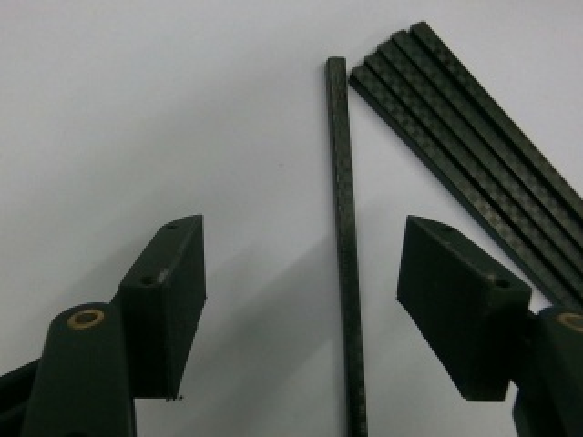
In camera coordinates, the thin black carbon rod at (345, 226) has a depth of 12.9 cm.
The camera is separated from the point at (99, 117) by 12.6 cm.
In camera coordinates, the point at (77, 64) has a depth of 12.8 cm.
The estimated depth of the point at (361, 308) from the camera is 12.8 cm.
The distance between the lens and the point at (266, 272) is 12.6 cm.
